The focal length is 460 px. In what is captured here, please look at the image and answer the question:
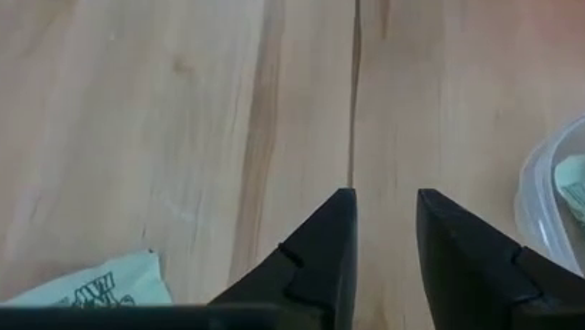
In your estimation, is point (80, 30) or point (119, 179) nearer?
point (119, 179)

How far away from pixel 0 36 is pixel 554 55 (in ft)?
0.83

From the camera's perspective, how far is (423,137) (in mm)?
196

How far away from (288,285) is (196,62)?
16.7cm

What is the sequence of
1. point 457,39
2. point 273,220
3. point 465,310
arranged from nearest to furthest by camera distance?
point 465,310
point 273,220
point 457,39

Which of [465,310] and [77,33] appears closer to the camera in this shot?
[465,310]

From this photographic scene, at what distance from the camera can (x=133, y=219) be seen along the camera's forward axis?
0.633 ft

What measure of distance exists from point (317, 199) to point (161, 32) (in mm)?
106

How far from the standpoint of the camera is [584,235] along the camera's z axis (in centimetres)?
17.4

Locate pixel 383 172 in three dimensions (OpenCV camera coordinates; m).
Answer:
(0.038, 0.003, 0.192)

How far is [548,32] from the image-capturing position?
0.21 m

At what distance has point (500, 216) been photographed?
18.3cm

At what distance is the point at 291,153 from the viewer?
197 mm

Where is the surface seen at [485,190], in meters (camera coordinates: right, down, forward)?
(0.080, 0.011, 0.187)

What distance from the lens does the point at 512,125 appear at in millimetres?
195

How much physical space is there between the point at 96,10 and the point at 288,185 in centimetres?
12.4

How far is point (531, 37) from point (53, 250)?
0.22m

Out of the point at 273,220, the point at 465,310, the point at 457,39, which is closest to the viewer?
the point at 465,310

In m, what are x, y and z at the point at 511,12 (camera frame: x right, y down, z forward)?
(0.107, -0.075, 0.212)

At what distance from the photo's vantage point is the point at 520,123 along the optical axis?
0.20 metres

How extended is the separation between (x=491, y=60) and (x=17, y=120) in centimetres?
20.9

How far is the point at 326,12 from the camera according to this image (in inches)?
8.59

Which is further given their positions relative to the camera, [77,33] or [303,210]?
[77,33]
